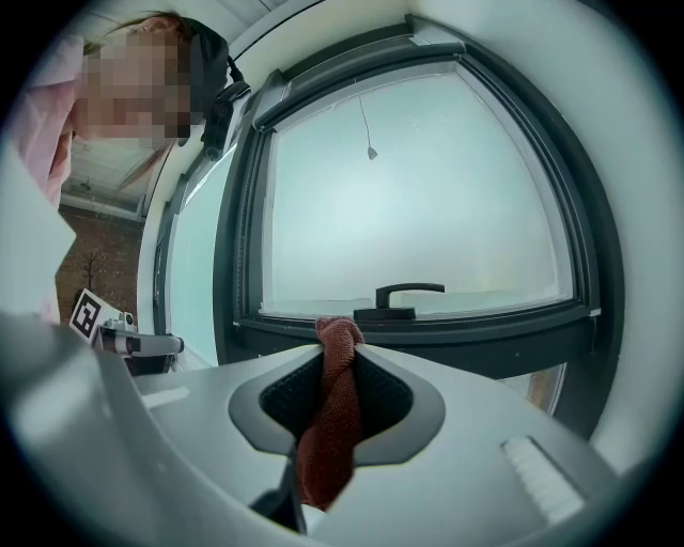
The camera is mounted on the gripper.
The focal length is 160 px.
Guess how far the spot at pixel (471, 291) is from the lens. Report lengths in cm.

26.0cm

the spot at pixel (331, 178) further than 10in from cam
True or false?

true

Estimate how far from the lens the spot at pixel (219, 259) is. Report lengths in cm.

43.9cm

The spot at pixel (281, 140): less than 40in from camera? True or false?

true

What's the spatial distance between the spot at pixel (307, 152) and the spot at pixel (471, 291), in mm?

614mm

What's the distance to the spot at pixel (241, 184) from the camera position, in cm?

47.9cm

